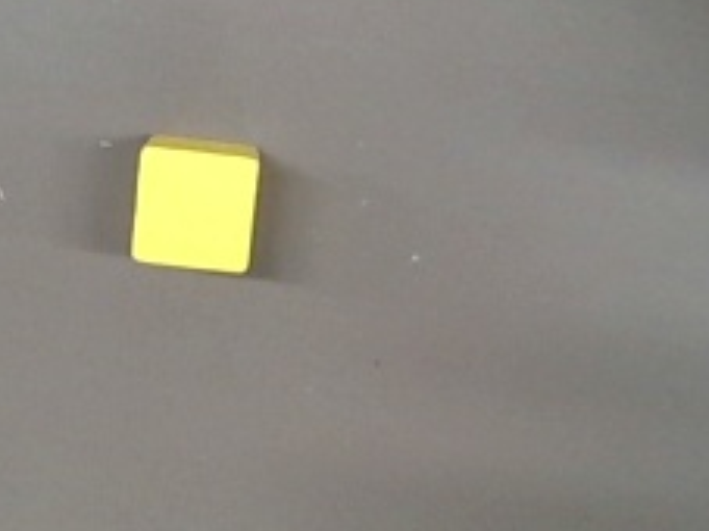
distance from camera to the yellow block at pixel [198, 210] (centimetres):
50.9
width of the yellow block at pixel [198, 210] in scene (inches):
2.0
